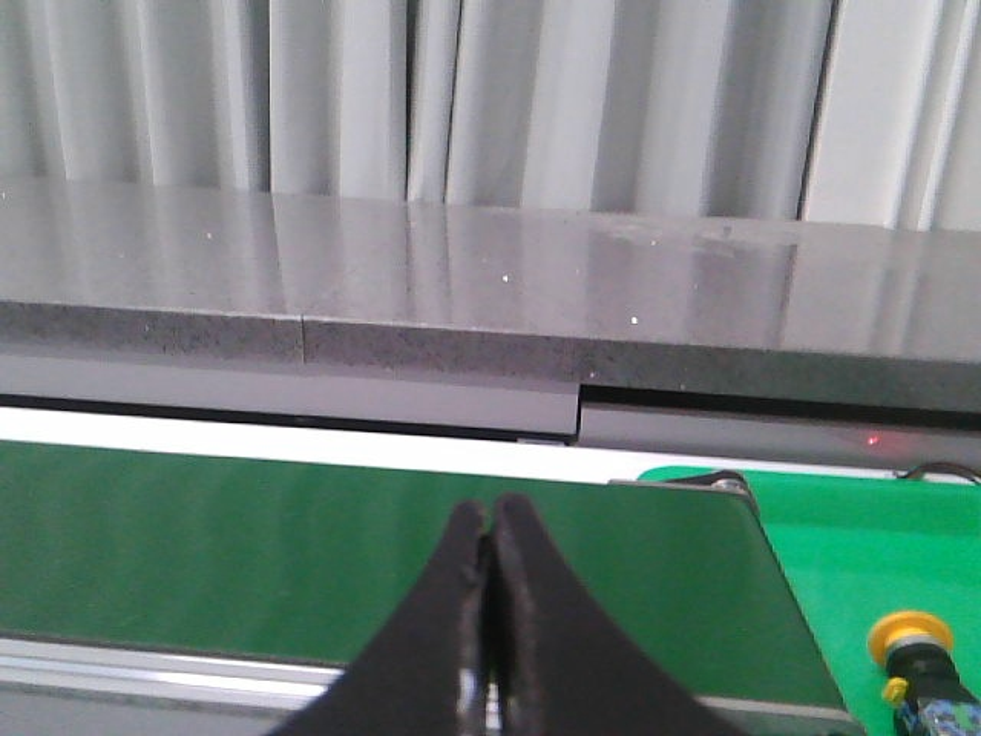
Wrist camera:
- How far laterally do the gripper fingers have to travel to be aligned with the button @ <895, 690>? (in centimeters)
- right: 18.2 cm
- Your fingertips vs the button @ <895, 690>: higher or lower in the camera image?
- higher
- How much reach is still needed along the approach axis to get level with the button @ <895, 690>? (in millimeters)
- roughly 172 mm
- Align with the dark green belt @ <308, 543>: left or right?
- left
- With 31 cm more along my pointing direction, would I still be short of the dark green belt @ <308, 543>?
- no
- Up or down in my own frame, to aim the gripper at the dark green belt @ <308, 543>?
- down
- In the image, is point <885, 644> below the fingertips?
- yes
